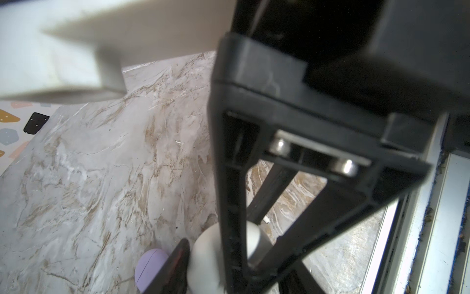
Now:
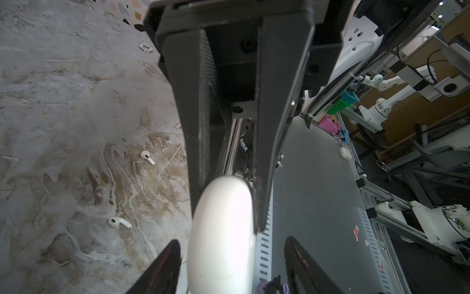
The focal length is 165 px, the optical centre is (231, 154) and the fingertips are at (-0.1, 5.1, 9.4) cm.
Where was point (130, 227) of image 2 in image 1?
[268, 222]
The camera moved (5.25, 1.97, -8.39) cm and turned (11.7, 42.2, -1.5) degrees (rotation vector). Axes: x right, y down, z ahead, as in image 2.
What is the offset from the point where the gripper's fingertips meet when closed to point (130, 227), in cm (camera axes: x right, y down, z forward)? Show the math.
Match in image 1: (268, 222)
Lens distortion: small
Without the rotation = (268, 222) rotated by (-11.7, -42.2, 1.5) degrees = (130, 279)
Shift in y = 279 − 227 = 52 px
Pixels from centre = 279 − 154 = 125 px
Depth = (focal length × move down − pixels from centre × move ahead) ÷ shift = (165 × 1.97 − 125 × (-8.39)) ÷ 52 = (325.05 − (-1048.75)) ÷ 52 = 1373.8 ÷ 52 = 26.4 cm
Right of the camera ≈ -16.1 cm
Down from the camera ≈ 10.9 cm
From the fingertips = (right, down, depth) − fingertips = (-16.1, 10.9, 26.4) − (-0.1, 5.1, 9.4) = (-16.0, 5.8, 17.0) cm
Between the fingers? no
